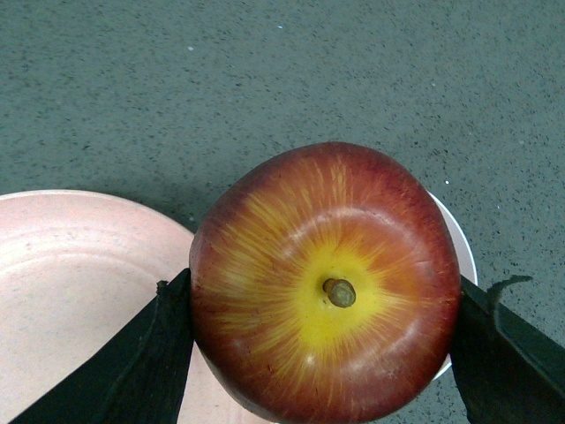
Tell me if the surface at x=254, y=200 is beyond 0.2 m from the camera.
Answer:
No.
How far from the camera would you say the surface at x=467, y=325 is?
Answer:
Around 0.086 m.
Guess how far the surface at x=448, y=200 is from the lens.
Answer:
Around 0.259 m.
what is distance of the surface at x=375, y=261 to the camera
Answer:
Around 0.082 m.
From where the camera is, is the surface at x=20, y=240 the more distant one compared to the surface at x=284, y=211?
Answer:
Yes.
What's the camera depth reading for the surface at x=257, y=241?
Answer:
Around 0.082 m.
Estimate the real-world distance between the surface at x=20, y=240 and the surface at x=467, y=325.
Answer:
Around 0.213 m.
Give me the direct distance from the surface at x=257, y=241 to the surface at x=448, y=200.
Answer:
Around 0.220 m.
